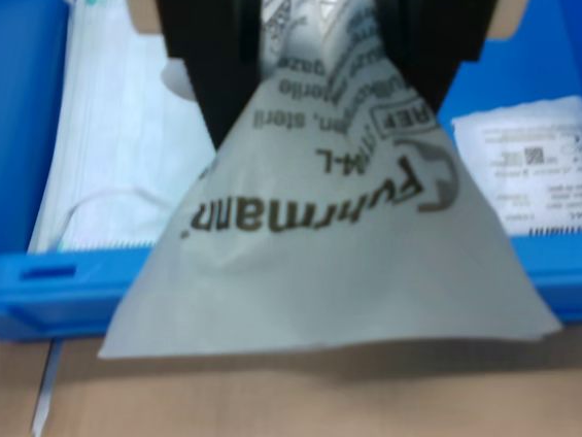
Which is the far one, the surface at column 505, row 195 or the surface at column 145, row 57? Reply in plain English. The surface at column 145, row 57 is deeper.
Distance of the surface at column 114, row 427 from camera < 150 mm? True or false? False
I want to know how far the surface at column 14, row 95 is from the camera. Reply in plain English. The surface at column 14, row 95 sits about 297 mm away.
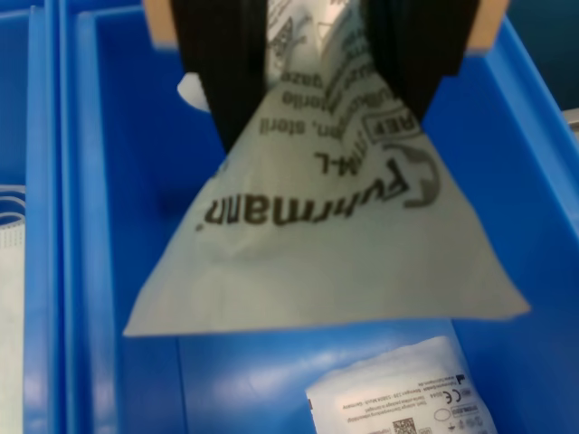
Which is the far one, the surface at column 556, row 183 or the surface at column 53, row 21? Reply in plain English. The surface at column 53, row 21 is deeper.
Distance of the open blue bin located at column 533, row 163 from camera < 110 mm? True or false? False
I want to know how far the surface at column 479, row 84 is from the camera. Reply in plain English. The surface at column 479, row 84 sits about 196 mm away.
